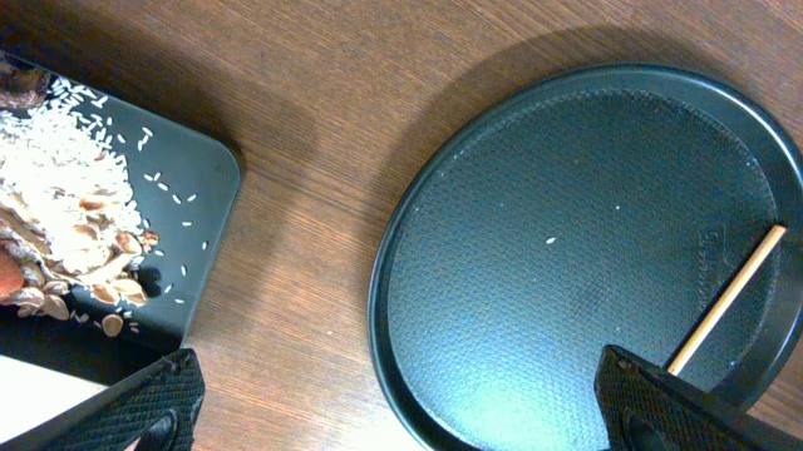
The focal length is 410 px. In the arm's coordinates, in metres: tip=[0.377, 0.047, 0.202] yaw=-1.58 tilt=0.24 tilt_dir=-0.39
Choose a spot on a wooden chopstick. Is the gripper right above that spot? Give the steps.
Wooden chopstick: at (771, 239)
Where the gripper would land: (376, 205)
Gap right in the picture: about 0.323 m
Gap up in the picture: about -0.030 m
Picture right, in the arm's axes = (cos(yaw), sin(yaw)) = (cos(-1.58), sin(-1.58)) = (-0.009, -1.000)
Picture up, in the arm's axes = (-sin(yaw), cos(yaw)) = (1.000, -0.009)
Move = gap right * picture right + gap up * picture up = 0.323 * (-0.009, -1.000) + (-0.030) * (1.000, -0.009) = (-0.033, -0.323) m
New position = tip + move = (0.377, 0.047) + (-0.033, -0.323) = (0.344, -0.276) m
Distance to move = sqrt((-0.033)^2 + (-0.323)^2) = 0.325 m
Lined up (within 0.02 m)? 0.325 >= 0.02, so no
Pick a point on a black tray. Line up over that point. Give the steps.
Black tray: at (629, 162)
Where the gripper would land: (376, 205)
Gap right in the picture: about 0.193 m
Gap up in the picture: about 0.033 m
Picture right, in the arm's axes = (cos(yaw), sin(yaw)) = (cos(-1.58), sin(-1.58)) = (-0.009, -1.000)
Picture up, in the arm's axes = (-sin(yaw), cos(yaw)) = (1.000, -0.009)
Move = gap right * picture right + gap up * picture up = 0.193 * (-0.009, -1.000) + 0.033 * (1.000, -0.009) = (0.031, -0.193) m
New position = tip + move = (0.377, 0.047) + (0.031, -0.193) = (0.408, -0.146) m
Distance to move = sqrt(0.031^2 + (-0.193)^2) = 0.195 m
Already lined up (within 0.02 m)? 0.195 >= 0.02, so no
